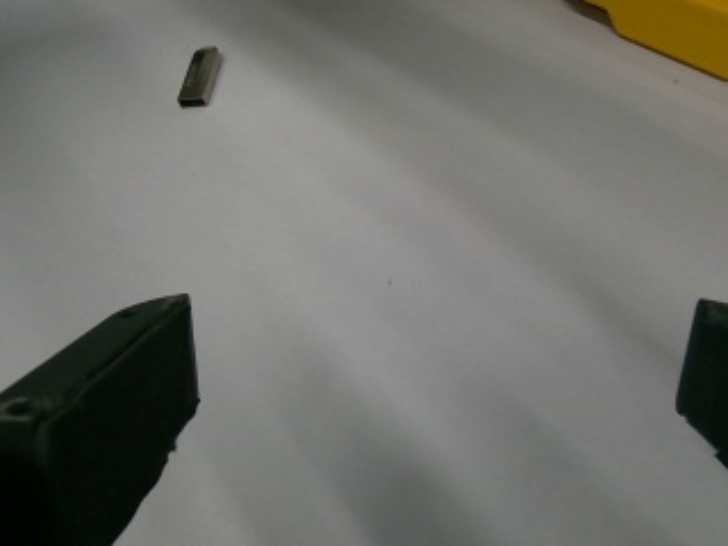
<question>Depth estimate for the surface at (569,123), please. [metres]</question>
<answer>Approx. 0.183 m.</answer>
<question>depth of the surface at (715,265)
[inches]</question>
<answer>Approx. 5.7 in.</answer>
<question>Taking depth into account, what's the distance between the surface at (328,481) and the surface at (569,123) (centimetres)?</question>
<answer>Approx. 15.1 cm.</answer>
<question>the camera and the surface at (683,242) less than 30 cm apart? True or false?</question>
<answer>True.</answer>
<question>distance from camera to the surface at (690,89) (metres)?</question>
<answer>Approx. 0.184 m.</answer>
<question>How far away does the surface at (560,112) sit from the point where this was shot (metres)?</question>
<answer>Approx. 0.187 m.</answer>
